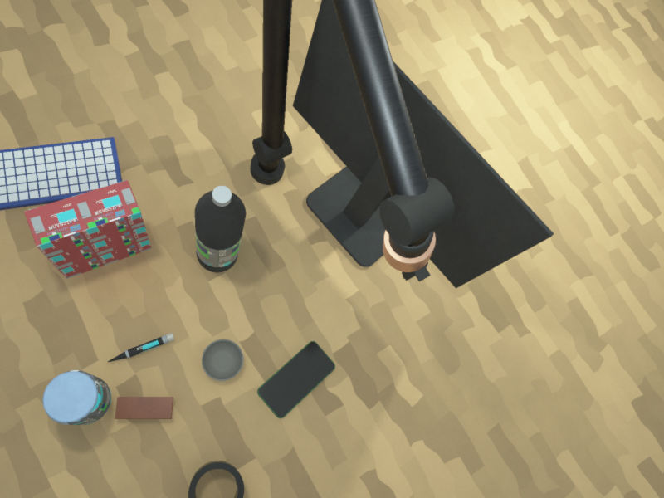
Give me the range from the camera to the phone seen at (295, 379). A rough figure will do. The depth is 107 centimetres.
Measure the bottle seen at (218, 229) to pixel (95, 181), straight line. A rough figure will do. Best guess: 39 centimetres.
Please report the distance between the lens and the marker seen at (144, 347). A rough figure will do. About 102 centimetres.
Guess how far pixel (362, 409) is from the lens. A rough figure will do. Roughly 109 centimetres.
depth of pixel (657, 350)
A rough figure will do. It's about 131 centimetres away.
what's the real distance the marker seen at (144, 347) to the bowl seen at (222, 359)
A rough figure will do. About 15 centimetres, straight-line.
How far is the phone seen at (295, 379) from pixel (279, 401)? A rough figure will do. roughly 5 centimetres
